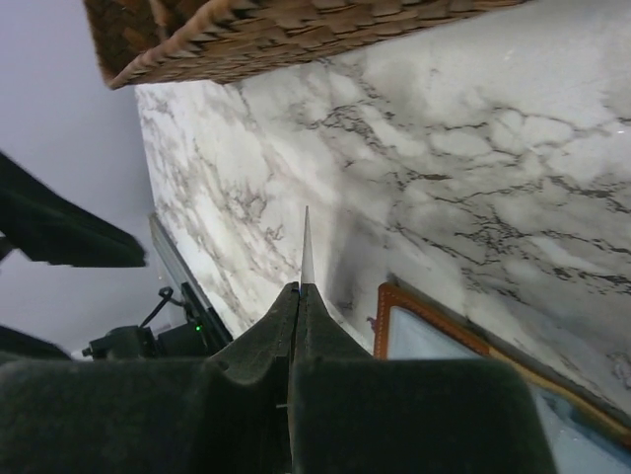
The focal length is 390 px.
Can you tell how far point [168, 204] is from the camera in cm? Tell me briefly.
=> That's 57.0 centimeters.
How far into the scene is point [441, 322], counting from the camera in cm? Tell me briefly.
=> The camera is 15.8 centimeters from point [441, 322].
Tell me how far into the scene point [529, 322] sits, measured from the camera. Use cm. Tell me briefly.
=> The camera is 13.1 centimeters from point [529, 322].
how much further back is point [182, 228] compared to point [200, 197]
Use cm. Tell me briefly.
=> 11.5 centimeters, approximately.
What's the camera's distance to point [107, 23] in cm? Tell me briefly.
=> Roughly 23.2 centimeters.
